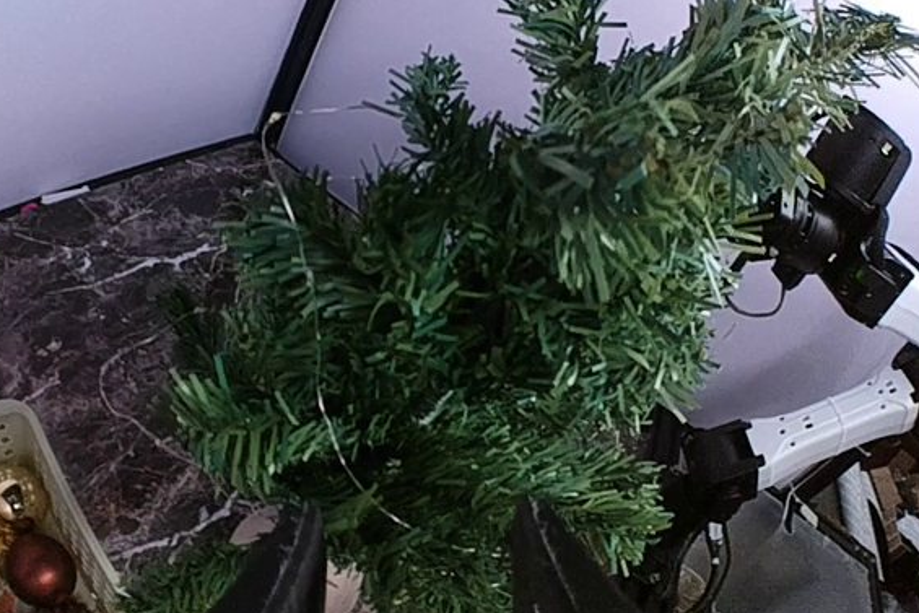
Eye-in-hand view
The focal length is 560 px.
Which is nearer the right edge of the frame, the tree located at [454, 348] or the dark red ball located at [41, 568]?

The tree

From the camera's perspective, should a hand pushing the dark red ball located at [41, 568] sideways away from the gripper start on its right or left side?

Right

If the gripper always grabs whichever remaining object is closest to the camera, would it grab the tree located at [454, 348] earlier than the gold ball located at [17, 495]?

Yes

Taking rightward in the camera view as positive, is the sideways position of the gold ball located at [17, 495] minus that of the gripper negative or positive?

Negative

